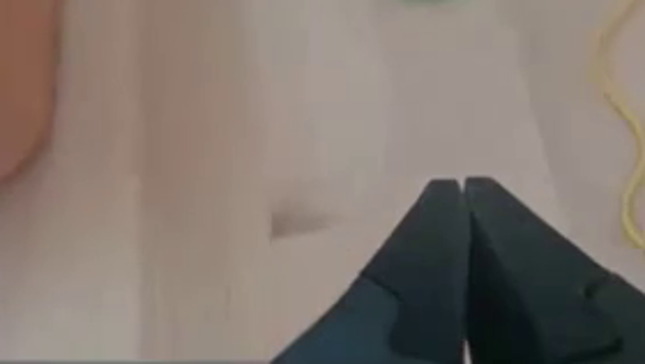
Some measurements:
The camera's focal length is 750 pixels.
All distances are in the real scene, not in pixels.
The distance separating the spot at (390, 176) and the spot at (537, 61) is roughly 0.066 metres.
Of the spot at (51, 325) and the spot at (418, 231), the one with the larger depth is the spot at (51, 325).
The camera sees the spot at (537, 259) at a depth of 0.083 metres.
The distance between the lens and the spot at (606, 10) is 0.257 metres.
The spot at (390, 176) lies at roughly 0.252 metres from the camera.
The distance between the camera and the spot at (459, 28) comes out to 0.266 metres.
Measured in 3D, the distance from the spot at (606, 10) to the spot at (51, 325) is 0.218 metres.
